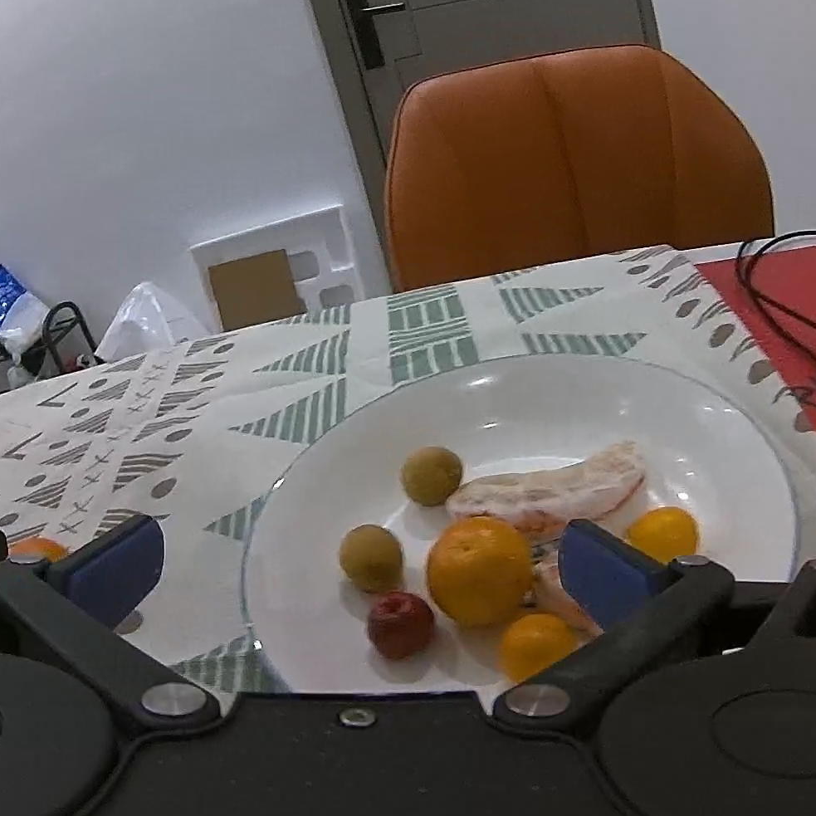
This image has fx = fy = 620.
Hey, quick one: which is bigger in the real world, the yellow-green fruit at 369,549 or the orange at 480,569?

the orange

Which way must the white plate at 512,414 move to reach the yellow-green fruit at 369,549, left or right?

left

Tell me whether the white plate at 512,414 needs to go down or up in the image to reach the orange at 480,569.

down

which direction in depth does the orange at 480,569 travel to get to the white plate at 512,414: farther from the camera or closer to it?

farther

